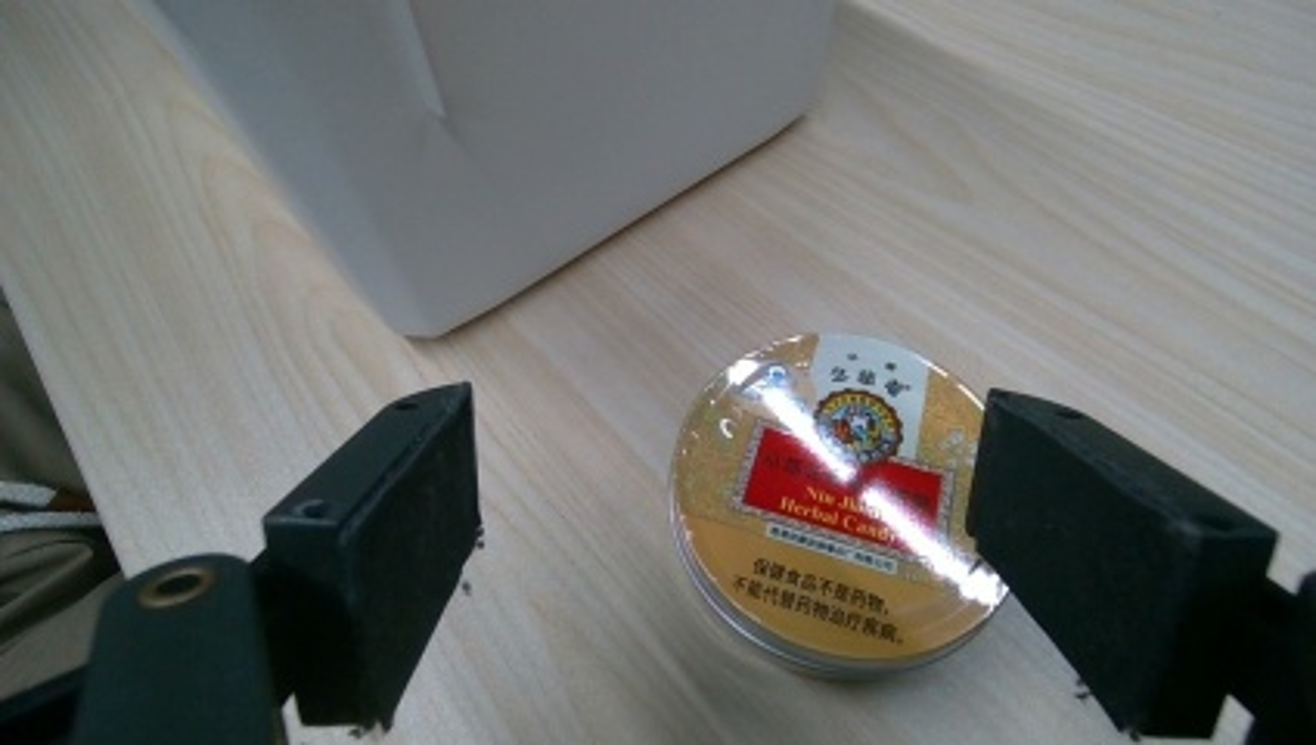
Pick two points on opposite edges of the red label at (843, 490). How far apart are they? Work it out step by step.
Real span: about 3.6 cm
Endpoints: (754, 466), (936, 516)
Apparent span = sqrt((936 - 754)^2 + (516 - 466)^2) = 189 px
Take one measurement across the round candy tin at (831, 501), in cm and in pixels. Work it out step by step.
Real span: about 7.1 cm
Endpoints: (807, 335), (858, 676)
Apparent span = sqrt((858 - 807)^2 + (676 - 335)^2) = 345 px
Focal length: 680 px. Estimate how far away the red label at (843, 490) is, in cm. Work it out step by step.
Distance = focal length * real span / apparent span = 680 * 3.6 / 189 = 13.0 cm
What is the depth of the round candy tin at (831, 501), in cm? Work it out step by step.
Distance = focal length * real span / apparent span = 680 * 7.1 / 345 = 14.0 cm
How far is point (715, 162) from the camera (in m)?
0.210
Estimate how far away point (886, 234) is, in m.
0.204
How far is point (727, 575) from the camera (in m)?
0.126
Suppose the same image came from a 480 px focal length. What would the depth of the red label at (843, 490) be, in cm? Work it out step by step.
Distance = focal length * real span / apparent span = 480 * 3.6 / 189 = 9.1 cm
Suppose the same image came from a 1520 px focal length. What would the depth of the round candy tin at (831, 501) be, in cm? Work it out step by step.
Distance = focal length * real span / apparent span = 1520 * 7.1 / 345 = 31.3 cm
